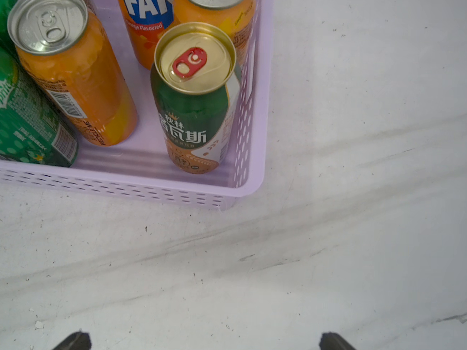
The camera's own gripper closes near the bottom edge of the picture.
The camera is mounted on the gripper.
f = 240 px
[INFO] gripper tip distance to the orange can at (65, 52): 19 cm
[INFO] lateral correction for the lilac basket at (141, 163): left
[INFO] forward reach from the jaw tips to the lilac basket at (141, 163): 20 cm
